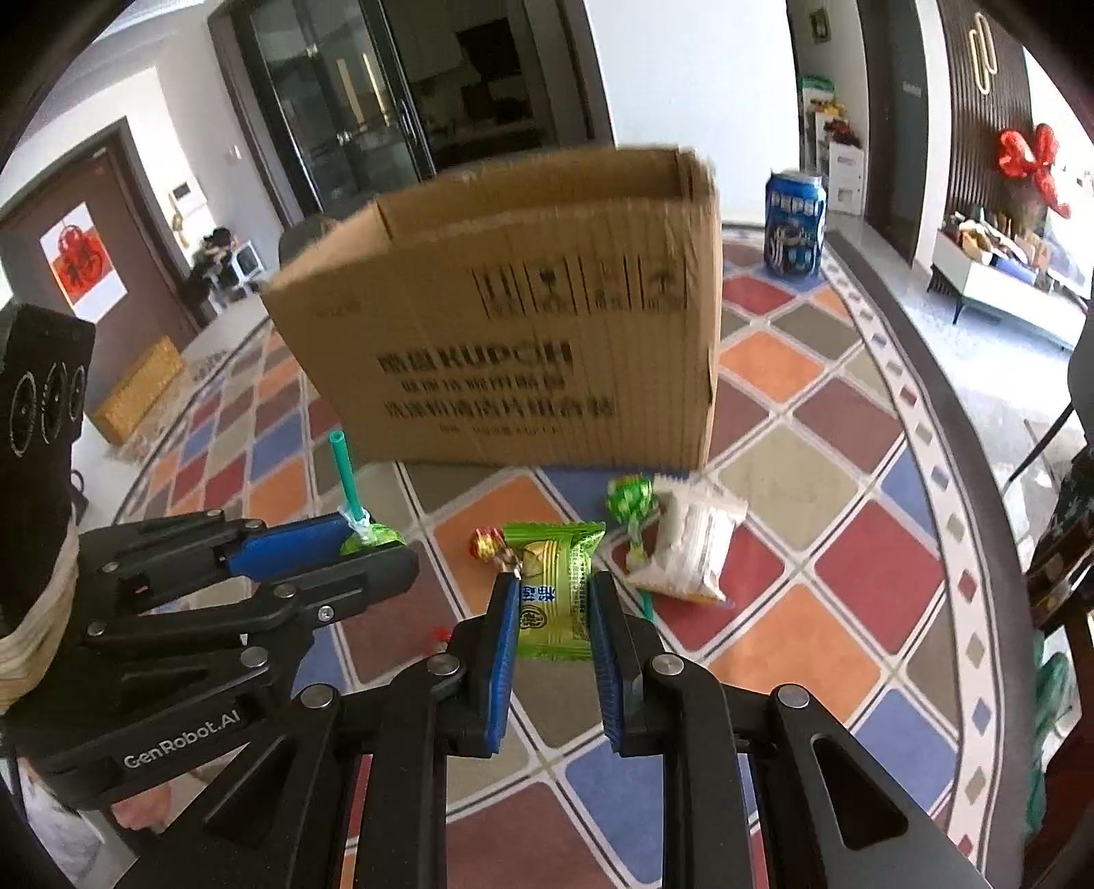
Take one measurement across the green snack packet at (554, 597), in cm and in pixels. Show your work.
Real size: about 4.0 cm
Edge pixels: (554, 523), (554, 660)
Size in pixels = 660 - 523 = 137 px
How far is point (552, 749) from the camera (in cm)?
15.4
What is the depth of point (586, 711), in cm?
16.2
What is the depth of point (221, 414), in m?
0.427
